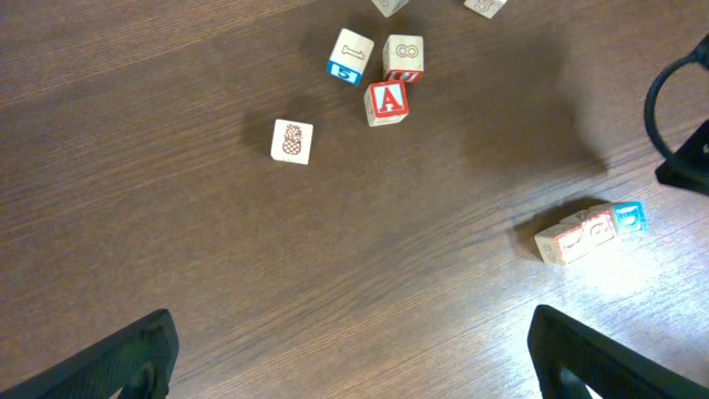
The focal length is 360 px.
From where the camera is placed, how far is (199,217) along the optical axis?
0.31 metres

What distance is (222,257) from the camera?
12.17 inches

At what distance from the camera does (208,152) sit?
311 mm

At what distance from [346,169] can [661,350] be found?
0.37 m

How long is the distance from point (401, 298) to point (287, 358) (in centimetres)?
11.3

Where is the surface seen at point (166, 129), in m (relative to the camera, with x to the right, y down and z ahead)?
(-0.163, -0.061, 0.308)

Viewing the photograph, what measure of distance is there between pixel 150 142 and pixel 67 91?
3.10 inches

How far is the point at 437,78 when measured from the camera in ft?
1.12

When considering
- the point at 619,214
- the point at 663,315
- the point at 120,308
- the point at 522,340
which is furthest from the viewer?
the point at 663,315

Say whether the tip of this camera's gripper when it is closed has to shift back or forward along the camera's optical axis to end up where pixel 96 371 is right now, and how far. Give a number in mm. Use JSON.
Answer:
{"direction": "back", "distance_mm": 28}

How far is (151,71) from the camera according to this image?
0.31m

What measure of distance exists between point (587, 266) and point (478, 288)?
0.12 m

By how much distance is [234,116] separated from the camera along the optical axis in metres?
0.32

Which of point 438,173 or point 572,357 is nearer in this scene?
point 572,357

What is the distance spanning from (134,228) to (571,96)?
42.8cm

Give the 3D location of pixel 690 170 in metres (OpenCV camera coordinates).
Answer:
(0.274, -0.025, 0.291)

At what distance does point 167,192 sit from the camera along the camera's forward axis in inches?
12.03

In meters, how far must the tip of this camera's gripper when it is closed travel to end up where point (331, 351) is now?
0.25

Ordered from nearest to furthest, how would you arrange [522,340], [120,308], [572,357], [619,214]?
[572,357]
[120,308]
[619,214]
[522,340]

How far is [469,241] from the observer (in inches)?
13.37

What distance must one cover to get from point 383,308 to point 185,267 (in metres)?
0.18

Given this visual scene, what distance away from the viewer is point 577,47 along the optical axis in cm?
36.4

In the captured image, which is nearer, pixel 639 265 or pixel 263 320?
pixel 263 320

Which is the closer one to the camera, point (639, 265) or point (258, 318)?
point (258, 318)

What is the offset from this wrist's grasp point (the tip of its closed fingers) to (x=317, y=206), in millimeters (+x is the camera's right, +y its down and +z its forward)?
(-34, -28, 227)

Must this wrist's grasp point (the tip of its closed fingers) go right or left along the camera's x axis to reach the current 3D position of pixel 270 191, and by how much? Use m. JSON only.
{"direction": "left", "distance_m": 0.074}

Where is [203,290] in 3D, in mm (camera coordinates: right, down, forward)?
(-130, 77, 306)
